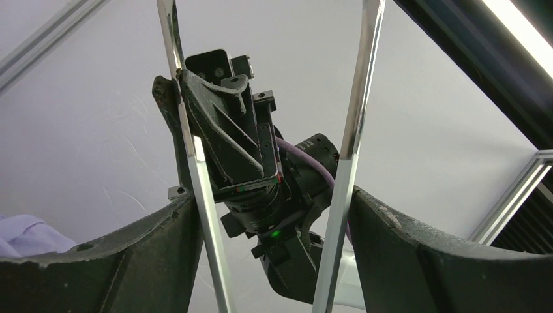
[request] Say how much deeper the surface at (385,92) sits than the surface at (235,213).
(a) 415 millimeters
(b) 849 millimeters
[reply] (a)
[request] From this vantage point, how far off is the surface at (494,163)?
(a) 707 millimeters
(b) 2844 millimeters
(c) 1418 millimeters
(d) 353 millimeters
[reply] (a)
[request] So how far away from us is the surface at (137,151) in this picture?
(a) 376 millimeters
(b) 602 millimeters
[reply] (b)
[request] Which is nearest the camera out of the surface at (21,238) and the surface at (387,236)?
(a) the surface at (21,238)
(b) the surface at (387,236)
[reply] (b)
